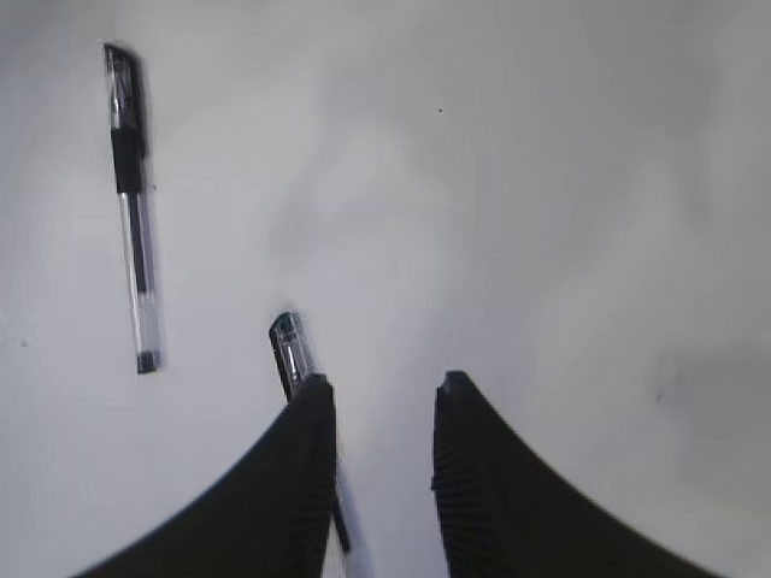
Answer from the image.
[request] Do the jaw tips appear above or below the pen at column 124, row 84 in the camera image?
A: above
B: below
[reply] B
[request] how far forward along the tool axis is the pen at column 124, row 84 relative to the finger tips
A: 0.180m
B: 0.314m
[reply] A
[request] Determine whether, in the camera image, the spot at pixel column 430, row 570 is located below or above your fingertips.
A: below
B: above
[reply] A
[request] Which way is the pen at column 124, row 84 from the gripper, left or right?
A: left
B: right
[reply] A
